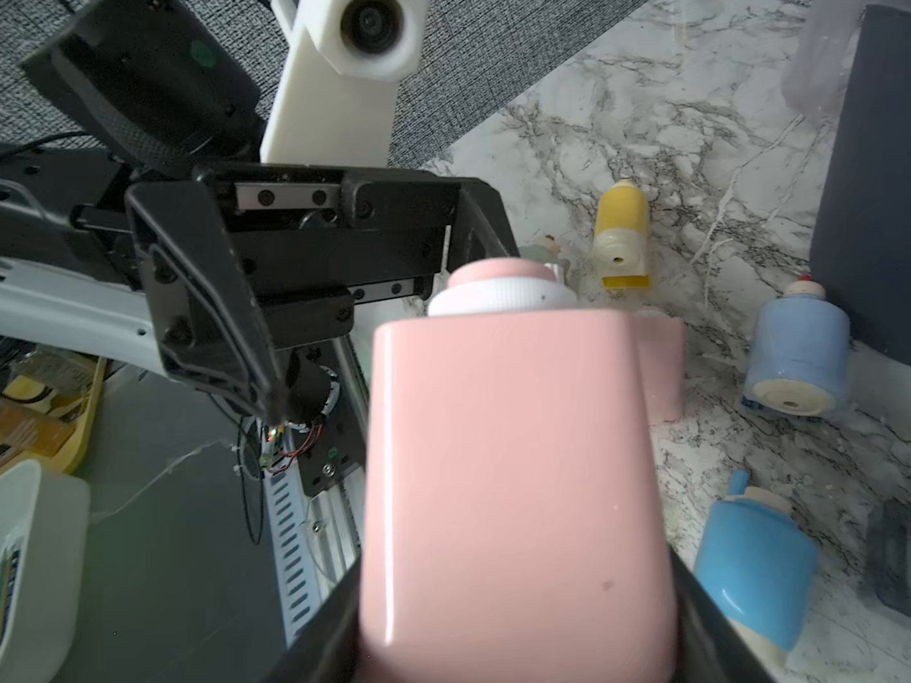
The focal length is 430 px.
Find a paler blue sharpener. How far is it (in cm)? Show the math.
Location: (795, 356)
Edges: (791, 414), (813, 280)
Apparent size = sqrt((813 - 791)^2 + (414 - 280)^2) = 136 px
Physical size ≈ 9.4 cm
Distance from the camera = focal length * physical size / apparent size = 430 * 9.4 / 136 = 29.7 cm
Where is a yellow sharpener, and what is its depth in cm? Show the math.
Location: (621, 243)
Edges: (595, 234), (648, 234)
Apparent size = 648 - 595 = 53 px
Physical size ≈ 4.6 cm
Distance from the camera = focal length * physical size / apparent size = 430 * 4.6 / 53 = 37.3 cm
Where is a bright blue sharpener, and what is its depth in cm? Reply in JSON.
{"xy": [752, 571], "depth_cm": 23.7}
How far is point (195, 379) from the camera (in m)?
0.15
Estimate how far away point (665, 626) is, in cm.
7.4
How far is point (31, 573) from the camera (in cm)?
45.1
